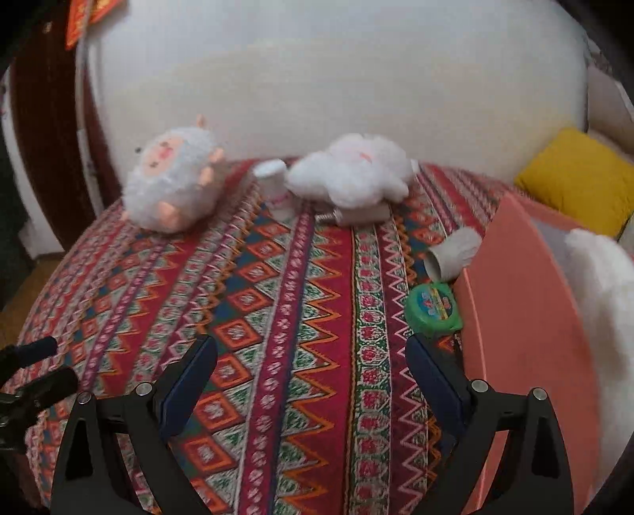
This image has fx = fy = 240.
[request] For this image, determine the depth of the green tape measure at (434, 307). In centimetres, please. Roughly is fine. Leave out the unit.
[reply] 21
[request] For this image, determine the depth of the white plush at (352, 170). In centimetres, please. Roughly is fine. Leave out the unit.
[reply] 28
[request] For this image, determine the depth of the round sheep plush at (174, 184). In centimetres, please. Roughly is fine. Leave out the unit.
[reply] 27
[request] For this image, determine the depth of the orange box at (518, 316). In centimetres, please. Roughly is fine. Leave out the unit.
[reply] 12
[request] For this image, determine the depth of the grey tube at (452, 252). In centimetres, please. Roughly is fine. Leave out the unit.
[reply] 23
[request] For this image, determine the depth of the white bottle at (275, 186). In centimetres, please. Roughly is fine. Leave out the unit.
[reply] 31
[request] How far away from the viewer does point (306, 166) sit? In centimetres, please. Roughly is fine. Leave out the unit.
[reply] 29
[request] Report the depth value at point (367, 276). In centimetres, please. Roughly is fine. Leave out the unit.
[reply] 26
